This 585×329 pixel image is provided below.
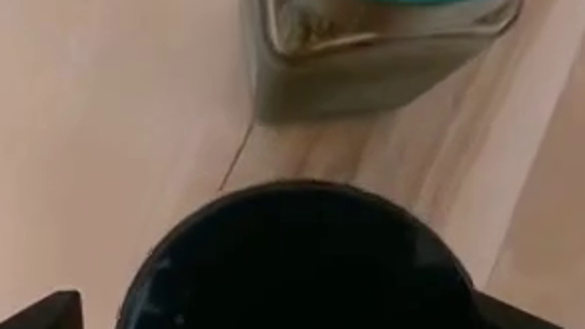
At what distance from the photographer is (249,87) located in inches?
7.42

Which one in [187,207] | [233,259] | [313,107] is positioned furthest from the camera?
[187,207]

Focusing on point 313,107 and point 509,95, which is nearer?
point 313,107

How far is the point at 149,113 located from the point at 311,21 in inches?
3.99

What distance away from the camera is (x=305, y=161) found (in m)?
0.188

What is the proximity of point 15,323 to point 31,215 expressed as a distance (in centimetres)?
10.6

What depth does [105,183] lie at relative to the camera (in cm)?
18.3

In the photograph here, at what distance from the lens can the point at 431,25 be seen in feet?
0.303

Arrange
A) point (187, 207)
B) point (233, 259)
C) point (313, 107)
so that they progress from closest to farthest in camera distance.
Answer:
1. point (233, 259)
2. point (313, 107)
3. point (187, 207)

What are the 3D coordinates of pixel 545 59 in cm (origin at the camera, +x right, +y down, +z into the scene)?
(6.9, -2.9, 19.6)

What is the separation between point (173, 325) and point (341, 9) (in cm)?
4.6

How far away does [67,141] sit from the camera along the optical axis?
0.183 m

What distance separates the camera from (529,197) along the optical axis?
19.3 cm

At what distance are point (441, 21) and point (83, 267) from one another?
0.130m

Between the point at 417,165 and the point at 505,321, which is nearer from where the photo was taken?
the point at 505,321

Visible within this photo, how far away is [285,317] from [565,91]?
14.7 centimetres

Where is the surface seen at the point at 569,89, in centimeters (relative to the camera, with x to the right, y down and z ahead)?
(7.6, -2.0, 19.6)

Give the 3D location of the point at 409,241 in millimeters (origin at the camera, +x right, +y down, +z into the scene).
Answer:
(14, 9, 80)

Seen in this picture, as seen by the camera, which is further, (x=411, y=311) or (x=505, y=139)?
(x=505, y=139)

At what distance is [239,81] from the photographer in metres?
0.189

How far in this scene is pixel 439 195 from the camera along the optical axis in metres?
0.191

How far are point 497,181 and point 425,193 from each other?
20mm

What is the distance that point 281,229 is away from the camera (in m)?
0.078
